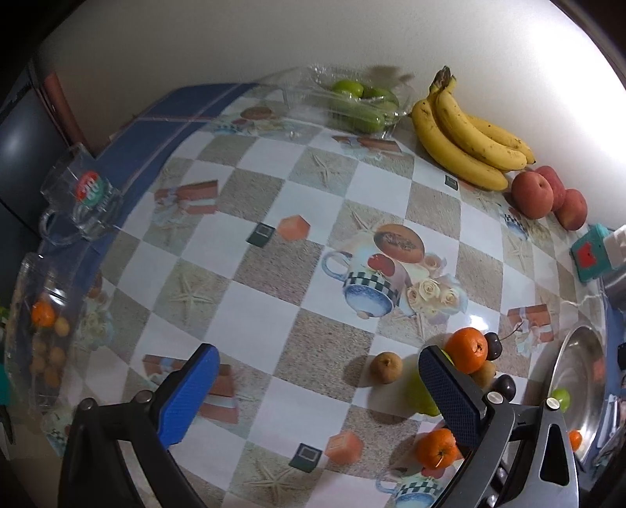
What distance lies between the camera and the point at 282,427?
163mm

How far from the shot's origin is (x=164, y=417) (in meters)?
0.057

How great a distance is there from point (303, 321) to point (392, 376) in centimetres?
8.4

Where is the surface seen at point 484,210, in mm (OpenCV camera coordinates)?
(217, -84, 248)

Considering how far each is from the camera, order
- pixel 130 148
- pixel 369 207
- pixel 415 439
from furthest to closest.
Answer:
pixel 130 148 > pixel 369 207 > pixel 415 439

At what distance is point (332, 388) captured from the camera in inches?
6.97

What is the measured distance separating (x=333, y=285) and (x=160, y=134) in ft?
1.299

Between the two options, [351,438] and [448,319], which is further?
[448,319]

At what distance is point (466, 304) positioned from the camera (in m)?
0.205

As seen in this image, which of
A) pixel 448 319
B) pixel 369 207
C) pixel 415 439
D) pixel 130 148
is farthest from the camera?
pixel 130 148

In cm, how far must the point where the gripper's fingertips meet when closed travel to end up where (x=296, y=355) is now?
6.5

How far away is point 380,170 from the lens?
0.260 metres

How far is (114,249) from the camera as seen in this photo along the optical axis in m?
0.216

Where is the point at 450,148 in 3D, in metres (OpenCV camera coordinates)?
(0.175, -0.167, 0.248)

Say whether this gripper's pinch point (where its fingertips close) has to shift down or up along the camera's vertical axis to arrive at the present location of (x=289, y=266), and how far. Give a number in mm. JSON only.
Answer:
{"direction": "up", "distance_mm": 42}

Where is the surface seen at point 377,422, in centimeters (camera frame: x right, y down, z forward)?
(5.0, 12.0, 16.6)

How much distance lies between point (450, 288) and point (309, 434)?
0.604ft

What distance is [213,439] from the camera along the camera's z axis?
15.4 centimetres

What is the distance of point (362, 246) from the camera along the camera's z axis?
224mm

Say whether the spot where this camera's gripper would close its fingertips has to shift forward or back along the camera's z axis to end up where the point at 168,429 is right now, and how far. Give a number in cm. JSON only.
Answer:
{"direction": "back", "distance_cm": 7.4}

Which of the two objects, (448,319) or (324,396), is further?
(448,319)

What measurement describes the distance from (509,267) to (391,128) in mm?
254

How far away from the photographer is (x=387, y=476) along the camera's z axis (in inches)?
5.68

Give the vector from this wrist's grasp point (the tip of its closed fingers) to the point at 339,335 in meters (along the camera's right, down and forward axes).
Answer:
(0.019, 0.015, 0.063)

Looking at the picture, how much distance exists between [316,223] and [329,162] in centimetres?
8.9

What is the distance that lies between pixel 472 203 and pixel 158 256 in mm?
375

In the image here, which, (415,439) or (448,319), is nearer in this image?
(415,439)
